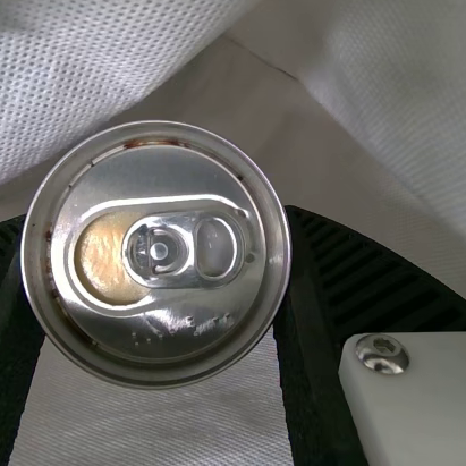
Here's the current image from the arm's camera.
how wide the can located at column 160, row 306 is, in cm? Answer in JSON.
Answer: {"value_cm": 5.5}
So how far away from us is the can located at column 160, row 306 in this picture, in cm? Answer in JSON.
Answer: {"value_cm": 9.0}
